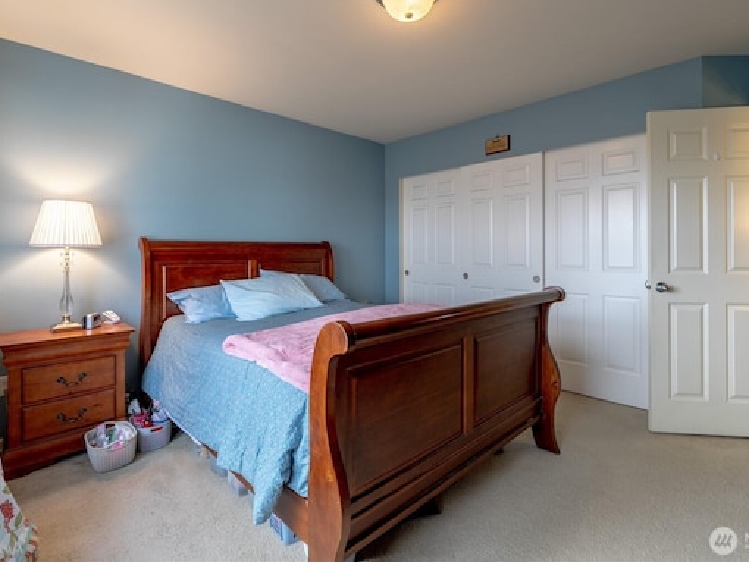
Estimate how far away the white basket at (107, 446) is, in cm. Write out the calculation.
Edges: (108, 421), (108, 472)
True size ≈ 27.7 cm
Size in the image = 472 - 421 = 51 px
Focal length ≈ 380 px
Depth = focal length × true size / size in the image = 380 × 27.7 / 51 = 206.4 cm
